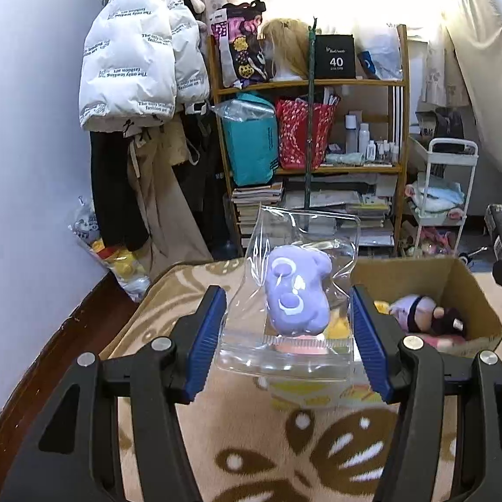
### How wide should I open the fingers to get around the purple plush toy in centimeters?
2.6 centimeters.

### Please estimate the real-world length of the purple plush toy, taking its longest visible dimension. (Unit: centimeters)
4.0 centimeters.

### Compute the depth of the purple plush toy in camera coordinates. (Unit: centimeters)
11.0 centimeters.

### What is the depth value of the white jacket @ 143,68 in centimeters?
55.2 centimeters.

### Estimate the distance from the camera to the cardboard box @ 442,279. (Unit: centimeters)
32.3 centimeters.

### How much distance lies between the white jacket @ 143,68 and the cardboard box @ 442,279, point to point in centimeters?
79.8 centimeters.

